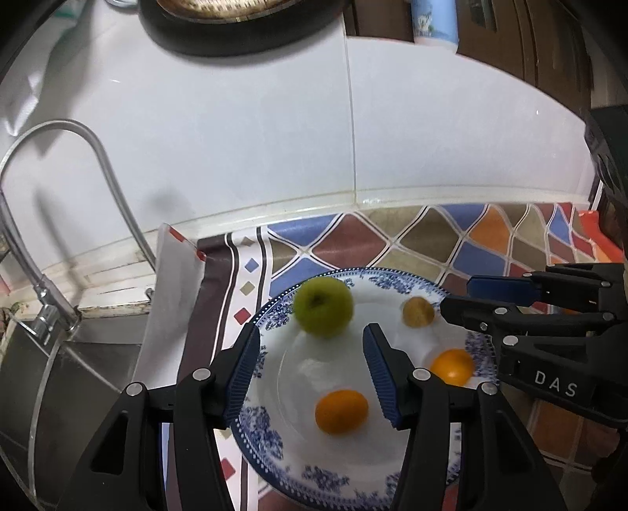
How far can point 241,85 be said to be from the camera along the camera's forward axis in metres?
0.183

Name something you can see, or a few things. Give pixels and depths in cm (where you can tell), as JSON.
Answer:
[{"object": "green apple", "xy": [324, 307]}, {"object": "sink", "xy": [59, 374]}, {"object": "blue-patterned plate", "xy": [275, 315], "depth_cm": 21.4}]

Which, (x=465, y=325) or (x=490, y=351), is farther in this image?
(x=490, y=351)

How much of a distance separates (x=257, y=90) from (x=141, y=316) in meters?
0.307

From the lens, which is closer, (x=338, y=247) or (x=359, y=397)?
(x=359, y=397)

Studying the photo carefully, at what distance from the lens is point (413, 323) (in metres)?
0.197

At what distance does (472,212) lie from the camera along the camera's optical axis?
26.9 centimetres

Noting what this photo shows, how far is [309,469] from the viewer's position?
115 mm

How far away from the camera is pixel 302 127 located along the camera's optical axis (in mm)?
222

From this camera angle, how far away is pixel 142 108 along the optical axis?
0.172 m

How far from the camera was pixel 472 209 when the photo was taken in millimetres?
269

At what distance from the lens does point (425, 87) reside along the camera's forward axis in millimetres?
193

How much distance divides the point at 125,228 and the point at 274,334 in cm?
26.7

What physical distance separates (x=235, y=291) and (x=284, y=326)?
81mm

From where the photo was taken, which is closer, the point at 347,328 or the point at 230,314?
the point at 347,328

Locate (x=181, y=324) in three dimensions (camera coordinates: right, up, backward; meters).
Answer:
(-0.132, -0.058, -0.216)

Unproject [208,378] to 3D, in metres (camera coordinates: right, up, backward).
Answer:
(-0.034, -0.037, -0.069)

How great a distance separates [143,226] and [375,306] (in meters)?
0.308
